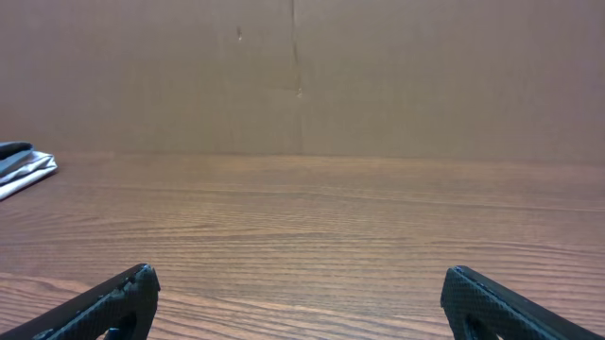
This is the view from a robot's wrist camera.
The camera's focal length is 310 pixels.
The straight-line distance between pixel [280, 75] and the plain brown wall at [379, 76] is 18.2 cm.
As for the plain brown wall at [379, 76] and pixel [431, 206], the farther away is the plain brown wall at [379, 76].
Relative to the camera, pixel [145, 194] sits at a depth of 52.5 cm.
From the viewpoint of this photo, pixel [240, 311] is 30.4 cm away.
